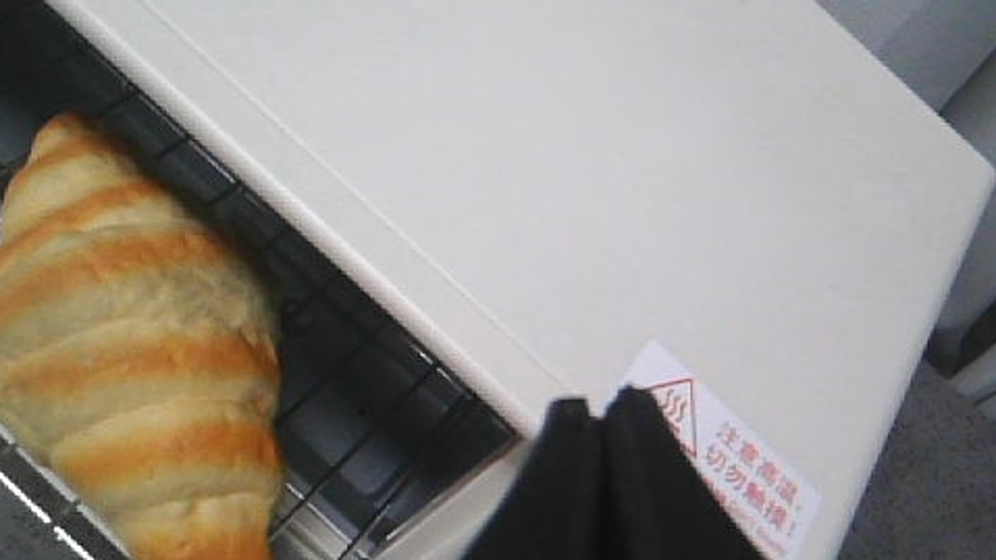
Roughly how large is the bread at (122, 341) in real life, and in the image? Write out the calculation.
Actual span ≈ 10.9 cm
Edges: (4, 212), (273, 505)
Span in the image = sqrt((273 - 4)^2 + (505 - 212)^2) = 398 px
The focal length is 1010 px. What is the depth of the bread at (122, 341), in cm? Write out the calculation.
Distance from the camera = focal length * actual span / span in the image = 1010 * 10.9 / 398 = 27.7 cm
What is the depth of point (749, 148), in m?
0.297
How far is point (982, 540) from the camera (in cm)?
53.9
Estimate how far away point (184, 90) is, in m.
0.216
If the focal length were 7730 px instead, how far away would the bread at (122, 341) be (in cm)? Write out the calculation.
Distance from the camera = focal length * actual span / span in the image = 7730 * 10.9 / 398 = 211.7 cm
